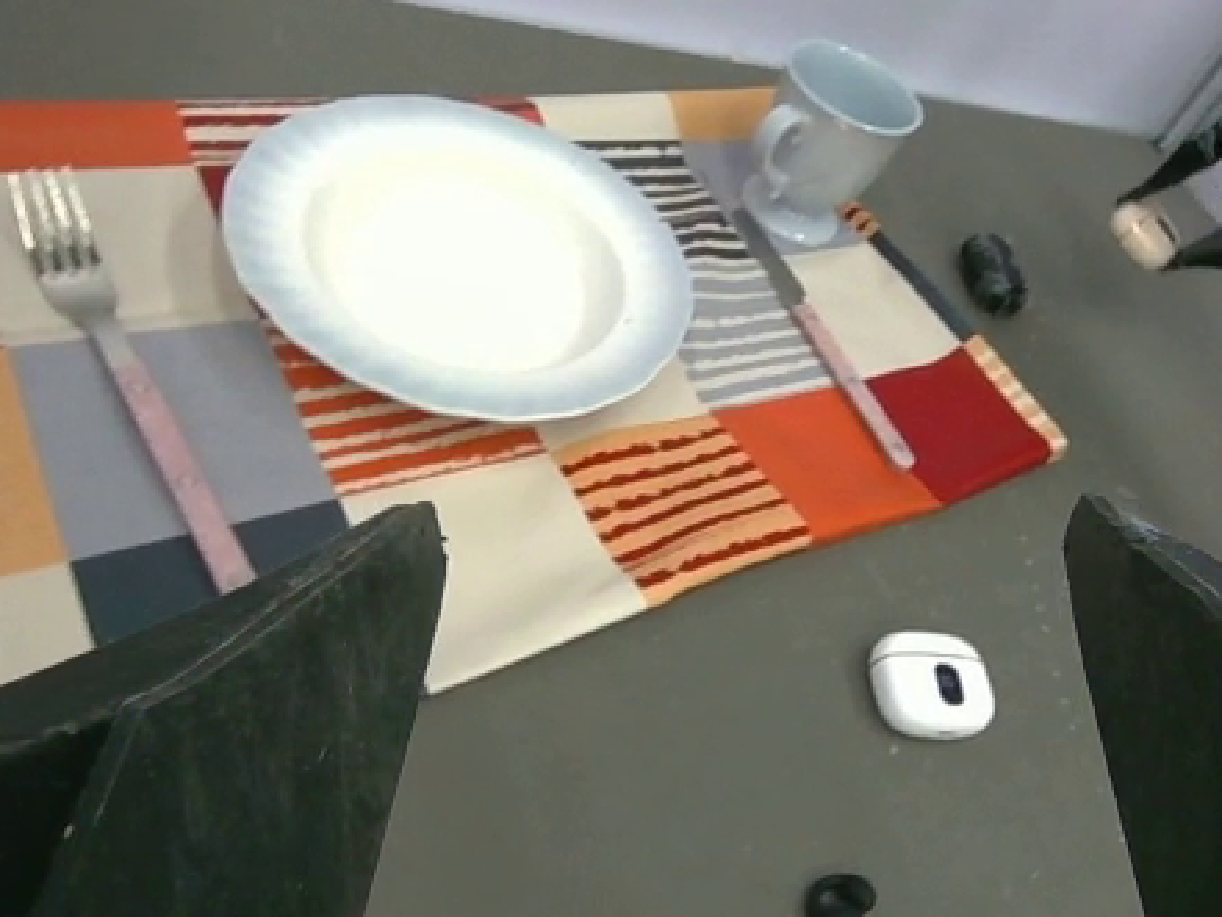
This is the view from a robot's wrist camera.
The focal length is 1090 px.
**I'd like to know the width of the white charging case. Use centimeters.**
5.2 cm

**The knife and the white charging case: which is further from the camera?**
The knife

